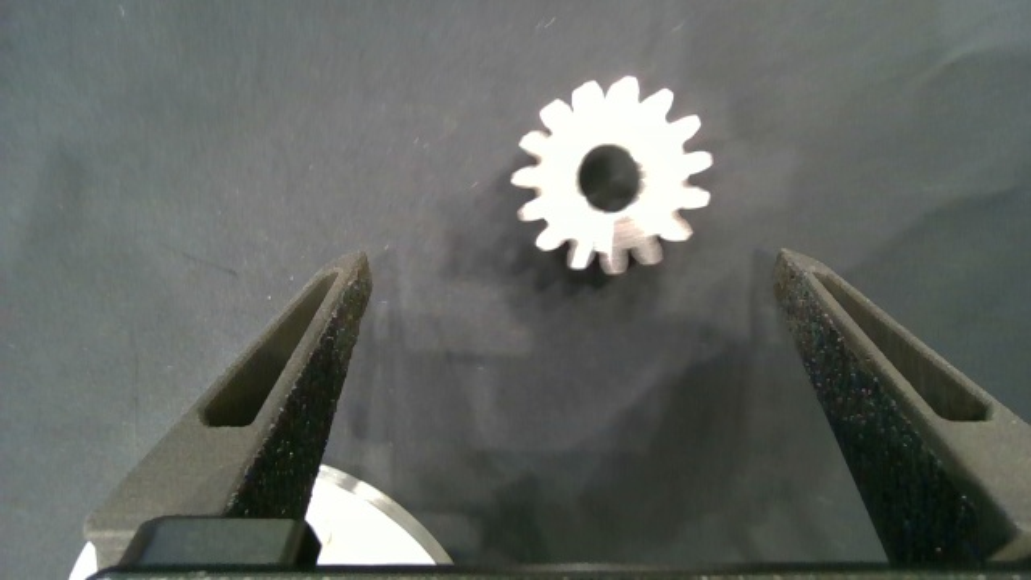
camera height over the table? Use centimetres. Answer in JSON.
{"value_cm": 14.5}

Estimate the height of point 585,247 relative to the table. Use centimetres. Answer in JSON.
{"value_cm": 2.7}

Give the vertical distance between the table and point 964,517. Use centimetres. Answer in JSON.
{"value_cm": 7.5}

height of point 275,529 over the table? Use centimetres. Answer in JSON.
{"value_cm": 8.9}

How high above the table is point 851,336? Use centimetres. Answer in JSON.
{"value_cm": 4.7}

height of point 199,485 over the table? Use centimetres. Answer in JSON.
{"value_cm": 8.5}

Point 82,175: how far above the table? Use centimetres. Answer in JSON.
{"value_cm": 0.0}

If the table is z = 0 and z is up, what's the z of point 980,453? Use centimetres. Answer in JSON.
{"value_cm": 7.2}

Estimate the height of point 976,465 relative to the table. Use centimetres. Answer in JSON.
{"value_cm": 7.4}

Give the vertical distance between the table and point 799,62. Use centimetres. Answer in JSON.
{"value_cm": 0.0}

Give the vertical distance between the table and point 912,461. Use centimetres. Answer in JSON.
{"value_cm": 6.6}

